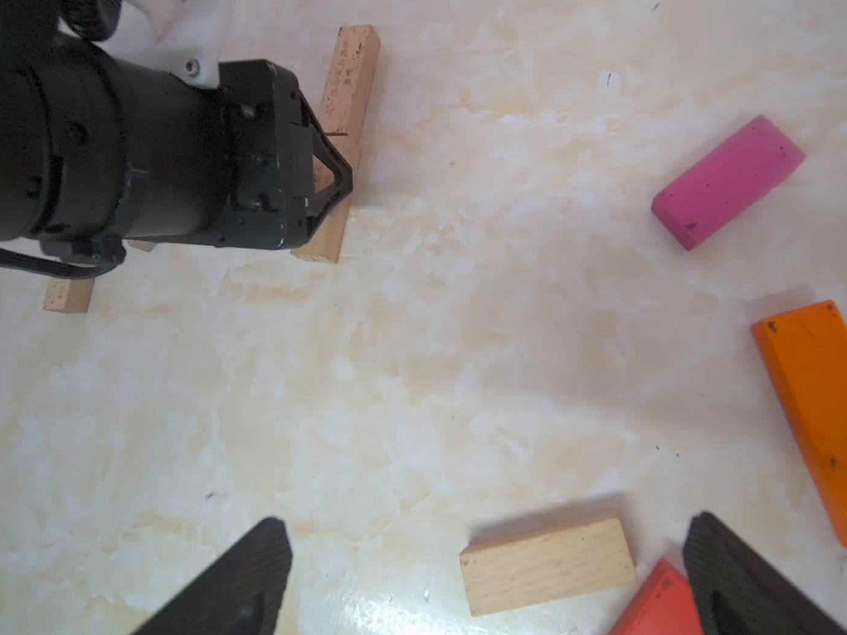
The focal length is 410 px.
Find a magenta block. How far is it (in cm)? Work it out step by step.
Position in the image: (728, 181)
Opposite edges: (707, 156), (747, 207)
Size in the image = √((747 − 707)² + (207 − 156)²) = 65 px
True size ≈ 2.9 cm
Distance = focal length × true size / size in the image = 410 × 2.9 / 65 = 18.3 cm
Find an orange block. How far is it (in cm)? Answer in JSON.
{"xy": [846, 427], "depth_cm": 16.2}
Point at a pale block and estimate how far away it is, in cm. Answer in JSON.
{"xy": [548, 564], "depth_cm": 18.1}
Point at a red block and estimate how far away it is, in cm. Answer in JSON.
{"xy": [653, 623], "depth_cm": 16.6}
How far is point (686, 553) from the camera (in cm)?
9.5
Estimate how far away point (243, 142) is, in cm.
14.8
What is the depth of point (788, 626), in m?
0.064
